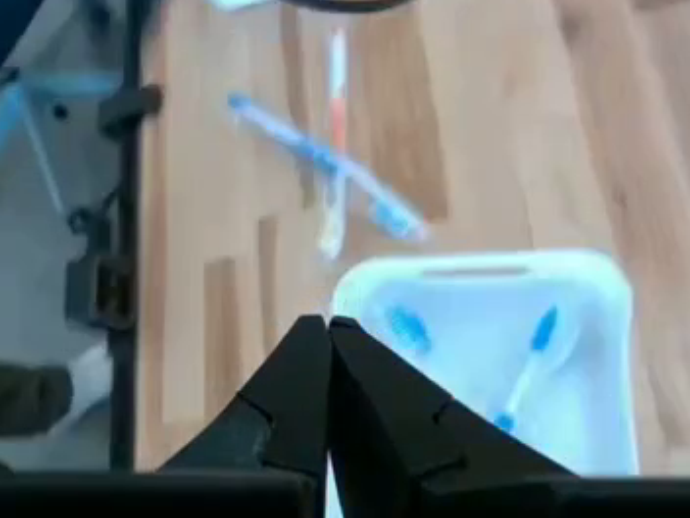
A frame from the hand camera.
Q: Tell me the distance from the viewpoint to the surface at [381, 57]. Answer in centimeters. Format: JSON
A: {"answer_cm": 46.4}
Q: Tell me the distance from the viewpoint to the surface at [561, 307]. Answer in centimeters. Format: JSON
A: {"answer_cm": 33.6}
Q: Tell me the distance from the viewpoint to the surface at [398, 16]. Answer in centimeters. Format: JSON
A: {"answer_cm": 47.0}
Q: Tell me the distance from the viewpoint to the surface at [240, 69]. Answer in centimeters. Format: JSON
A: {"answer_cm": 49.6}
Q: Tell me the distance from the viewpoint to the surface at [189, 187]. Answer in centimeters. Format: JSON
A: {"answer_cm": 47.7}
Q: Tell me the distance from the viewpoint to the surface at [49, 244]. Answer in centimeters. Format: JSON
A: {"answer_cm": 155.2}
